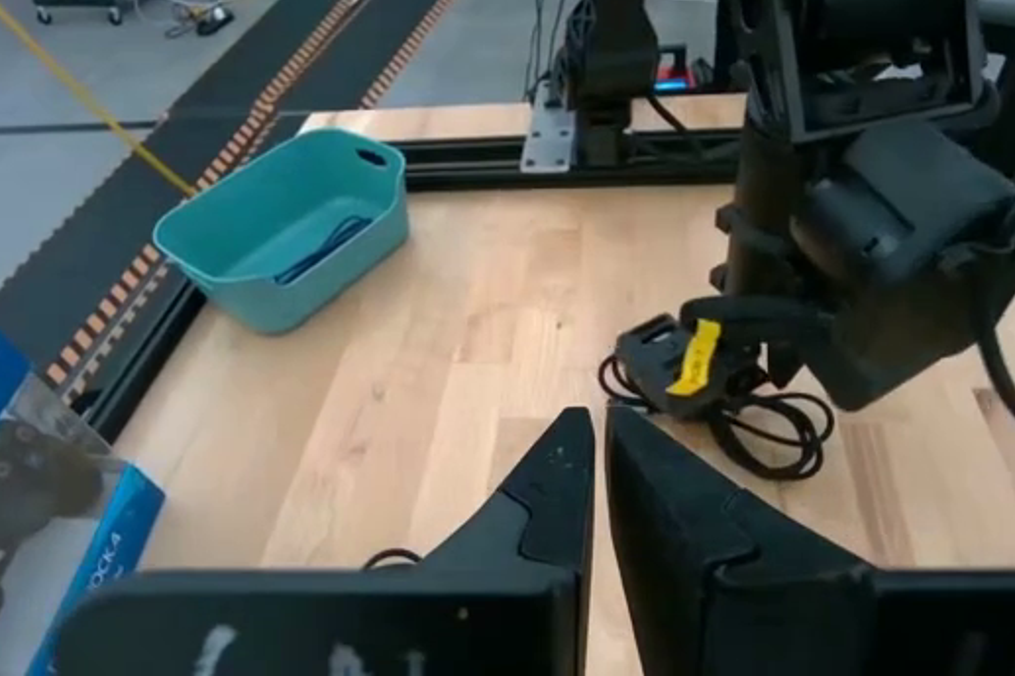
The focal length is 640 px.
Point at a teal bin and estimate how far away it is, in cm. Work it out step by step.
Position in the image: (281, 234)
Edge pixels: (205, 291), (387, 148)
Size in the image = sqrt((387 - 205)**2 + (291 - 148)**2) = 231 px
Real size ~ 21.1 cm
Distance = focal length * real size / size in the image = 640 * 21.1 / 231 = 58.5 cm
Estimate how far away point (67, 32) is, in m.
3.644
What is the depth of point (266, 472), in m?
0.452
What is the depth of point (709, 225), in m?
0.585
